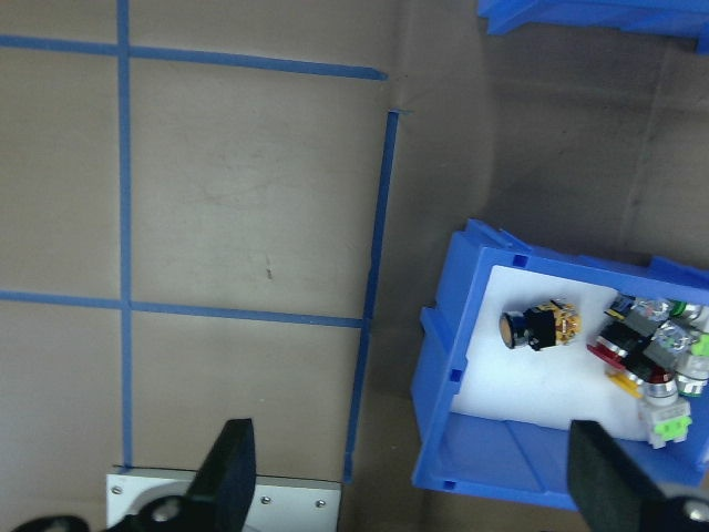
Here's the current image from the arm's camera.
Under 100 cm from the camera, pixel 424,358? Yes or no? yes
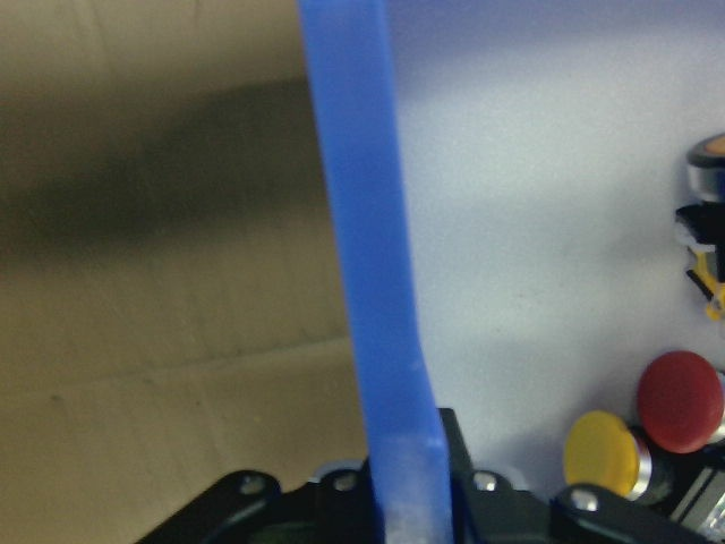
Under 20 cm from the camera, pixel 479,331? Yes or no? no
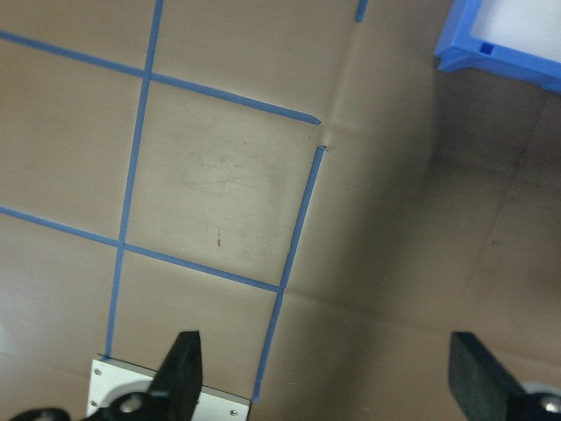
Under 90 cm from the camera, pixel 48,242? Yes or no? yes
